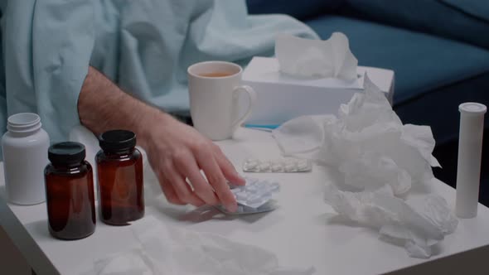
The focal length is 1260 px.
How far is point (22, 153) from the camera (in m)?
1.409
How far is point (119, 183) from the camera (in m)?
1.367
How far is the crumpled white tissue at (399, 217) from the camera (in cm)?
136.1
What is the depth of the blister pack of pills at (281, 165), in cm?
153.3
